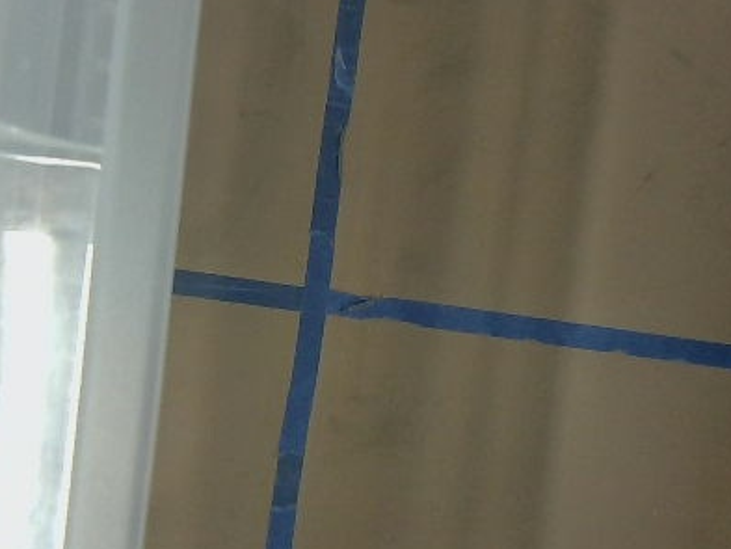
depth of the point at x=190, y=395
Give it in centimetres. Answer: 34
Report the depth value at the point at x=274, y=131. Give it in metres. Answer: 0.33
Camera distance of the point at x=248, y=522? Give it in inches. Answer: 14
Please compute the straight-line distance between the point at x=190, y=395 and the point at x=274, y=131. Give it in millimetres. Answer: 107
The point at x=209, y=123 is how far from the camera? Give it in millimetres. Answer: 331
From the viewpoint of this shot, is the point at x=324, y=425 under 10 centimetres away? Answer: nope
